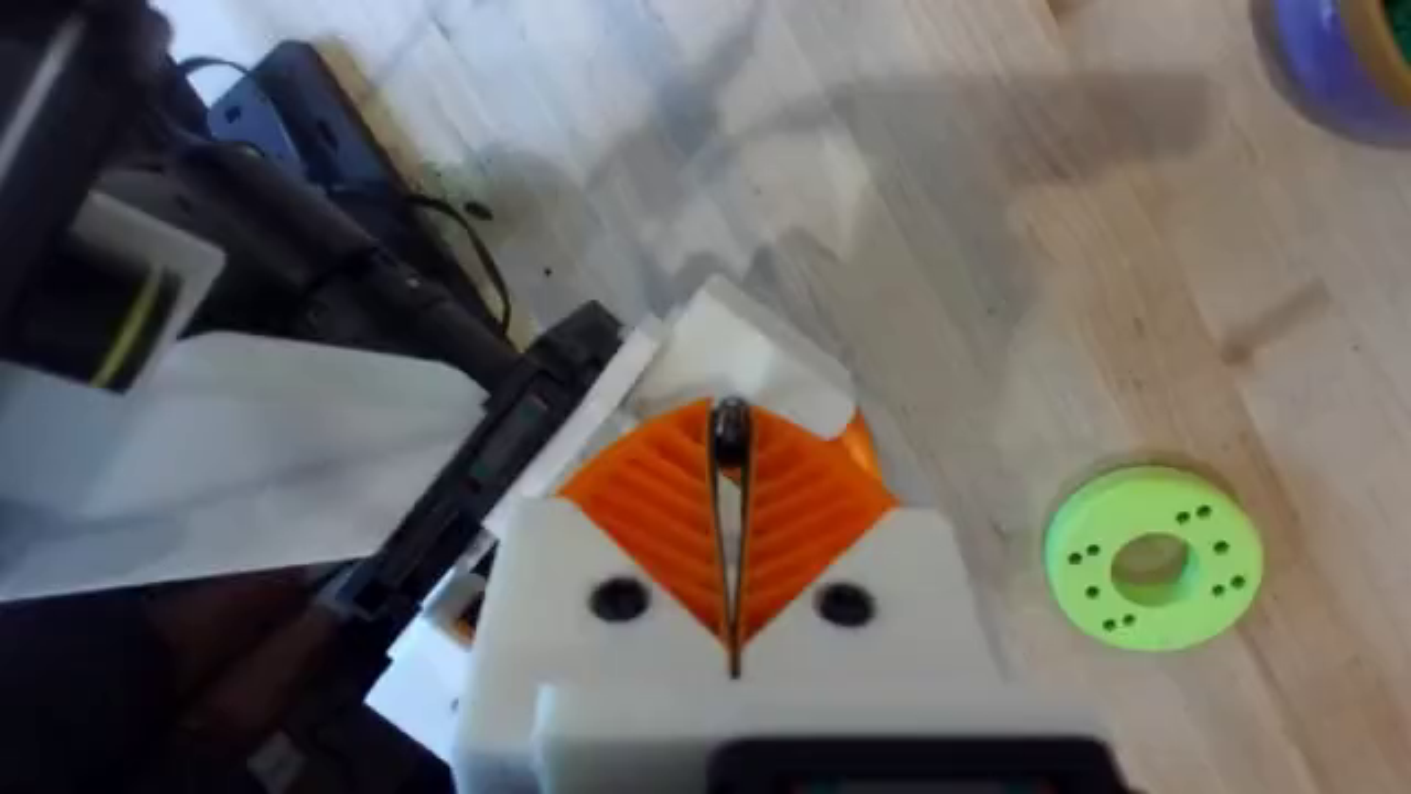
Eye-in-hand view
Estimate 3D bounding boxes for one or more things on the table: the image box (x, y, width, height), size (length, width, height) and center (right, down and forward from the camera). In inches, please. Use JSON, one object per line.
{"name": "lime green ring", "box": [1043, 465, 220, 186], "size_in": [3.5, 3.4, 0.8], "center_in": [8.0, 2.9, 14.6]}

